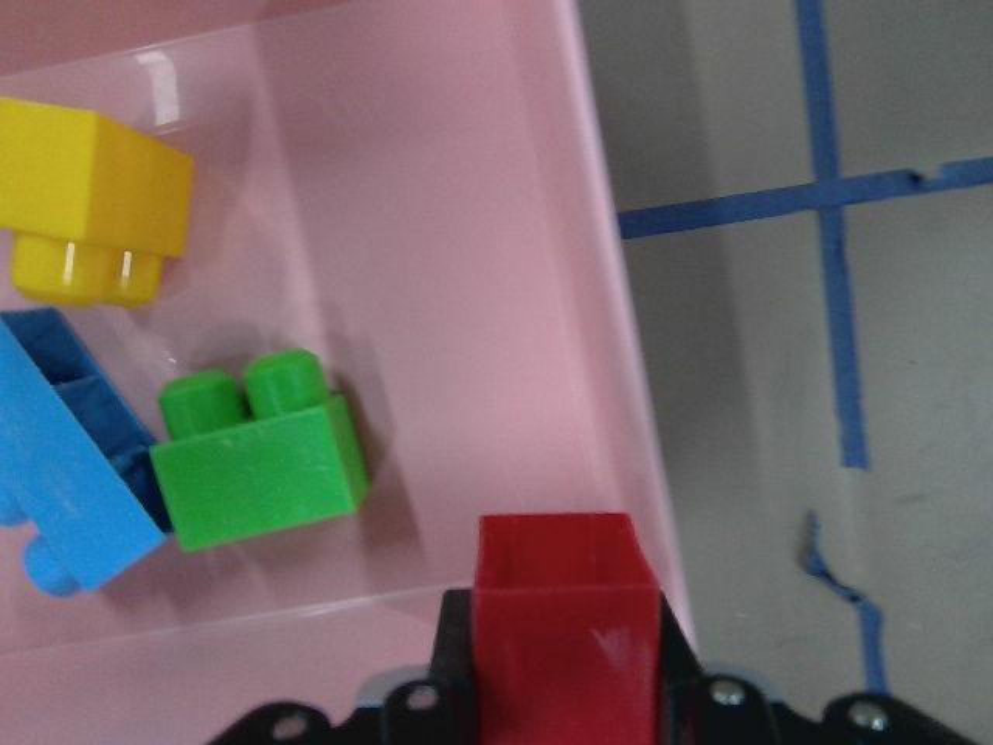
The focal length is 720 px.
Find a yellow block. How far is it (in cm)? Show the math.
Pixel: (95, 193)
Edges: (93, 301), (97, 113)
Size in pixels = sqrt((97 - 93)^2 + (301 - 113)^2) = 188 px
Real size ≈ 5.8 cm
Distance from the camera = focal length * real size / size in pixels = 720 * 5.8 / 188 = 22.2 cm
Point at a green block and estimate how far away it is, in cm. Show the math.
Pixel: (264, 461)
Edges: (156, 472), (352, 424)
Size in pixels = sqrt((352 - 156)^2 + (472 - 424)^2) = 202 px
Real size ≈ 6.8 cm
Distance from the camera = focal length * real size / size in pixels = 720 * 6.8 / 202 = 24.2 cm
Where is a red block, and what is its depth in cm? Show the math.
Pixel: (567, 612)
Edges: (472, 629), (658, 629)
Size in pixels = 658 - 472 = 186 px
Real size ≈ 3.2 cm
Distance from the camera = focal length * real size / size in pixels = 720 * 3.2 / 186 = 12.4 cm
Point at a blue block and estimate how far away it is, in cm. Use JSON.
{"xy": [70, 433], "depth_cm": 24.9}
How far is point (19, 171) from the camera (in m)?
0.216
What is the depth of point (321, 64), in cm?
26.4
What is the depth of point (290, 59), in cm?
26.4
